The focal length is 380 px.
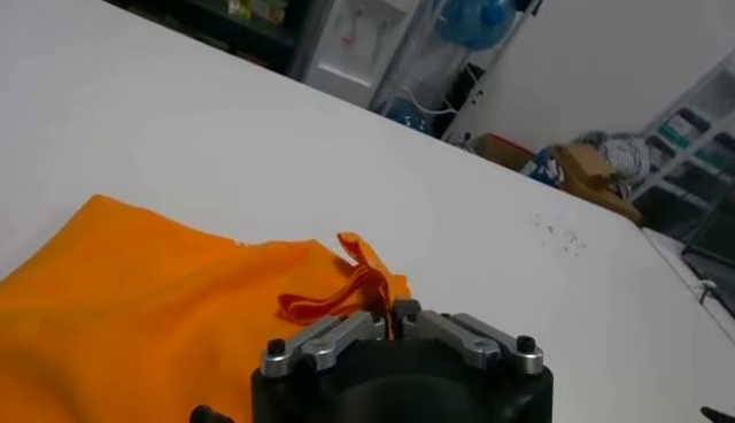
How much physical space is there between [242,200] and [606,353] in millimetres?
454

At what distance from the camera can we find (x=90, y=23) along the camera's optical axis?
1.459ft

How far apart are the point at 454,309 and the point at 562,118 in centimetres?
217.3

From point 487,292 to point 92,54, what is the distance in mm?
510

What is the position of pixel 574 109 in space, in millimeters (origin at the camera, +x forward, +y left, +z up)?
(2145, -1179, 613)

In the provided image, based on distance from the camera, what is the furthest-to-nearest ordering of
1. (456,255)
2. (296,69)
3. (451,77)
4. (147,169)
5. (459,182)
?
(451,77), (296,69), (459,182), (456,255), (147,169)

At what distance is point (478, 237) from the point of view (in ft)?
1.65

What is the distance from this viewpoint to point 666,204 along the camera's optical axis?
2320mm

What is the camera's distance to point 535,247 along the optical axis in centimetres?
55.5

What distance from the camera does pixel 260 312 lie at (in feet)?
0.93

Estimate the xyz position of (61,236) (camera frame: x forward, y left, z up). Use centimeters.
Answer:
(24.4, 19.9, -1.2)

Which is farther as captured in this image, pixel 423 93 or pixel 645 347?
pixel 423 93

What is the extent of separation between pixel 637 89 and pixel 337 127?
226.9cm

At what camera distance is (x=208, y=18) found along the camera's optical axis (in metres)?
1.44

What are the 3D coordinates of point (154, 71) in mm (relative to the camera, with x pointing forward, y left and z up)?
(437, 248, 169)

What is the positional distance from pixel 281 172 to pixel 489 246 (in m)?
0.28

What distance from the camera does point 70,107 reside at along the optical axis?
0.34 m

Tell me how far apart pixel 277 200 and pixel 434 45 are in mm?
1726

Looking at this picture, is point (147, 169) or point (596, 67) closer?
point (147, 169)

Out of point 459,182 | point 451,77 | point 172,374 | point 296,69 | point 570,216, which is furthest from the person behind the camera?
point 451,77

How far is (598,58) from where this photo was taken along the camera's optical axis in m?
1.95

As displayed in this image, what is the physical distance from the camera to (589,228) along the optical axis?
695 mm

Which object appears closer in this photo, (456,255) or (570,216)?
(456,255)
